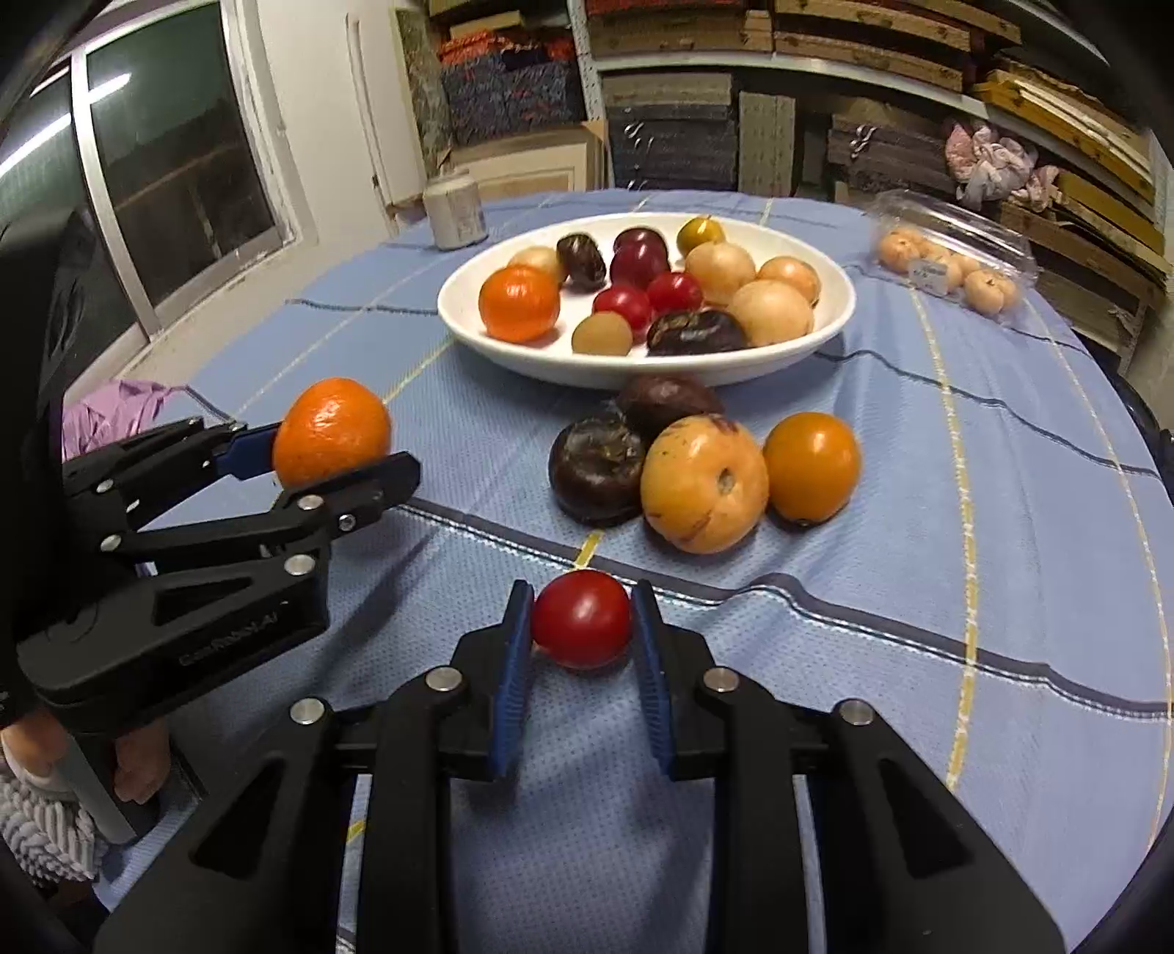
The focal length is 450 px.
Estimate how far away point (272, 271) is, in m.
1.024
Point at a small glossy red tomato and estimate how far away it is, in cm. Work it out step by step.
Position in the image: (581, 619)
Edges: (581, 569), (581, 671)
Size in the image = 671 − 569 = 102 px
Actual size ≈ 2.7 cm
Distance from the camera = focal length × actual size ÷ size in the image = 450 × 2.7 ÷ 102 = 11.9 cm
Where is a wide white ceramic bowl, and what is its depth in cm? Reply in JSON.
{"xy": [528, 359], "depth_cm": 18.3}
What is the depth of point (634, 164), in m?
1.128
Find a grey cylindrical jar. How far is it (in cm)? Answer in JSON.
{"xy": [455, 213], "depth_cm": 42.4}
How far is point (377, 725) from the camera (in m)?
0.067
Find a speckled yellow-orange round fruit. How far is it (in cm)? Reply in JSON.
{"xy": [704, 484], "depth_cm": 13.2}
